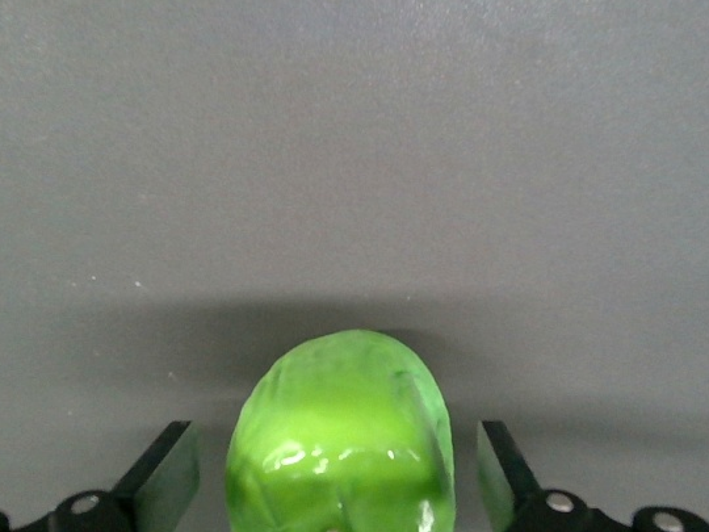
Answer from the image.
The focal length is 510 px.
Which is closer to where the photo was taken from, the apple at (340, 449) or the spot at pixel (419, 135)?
apple at (340, 449)
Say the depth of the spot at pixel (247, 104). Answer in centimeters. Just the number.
16.4
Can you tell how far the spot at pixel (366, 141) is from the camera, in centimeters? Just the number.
16.4
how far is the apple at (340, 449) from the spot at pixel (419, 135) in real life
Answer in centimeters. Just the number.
9.8
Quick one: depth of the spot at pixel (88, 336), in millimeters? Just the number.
184
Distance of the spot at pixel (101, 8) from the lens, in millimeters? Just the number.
161
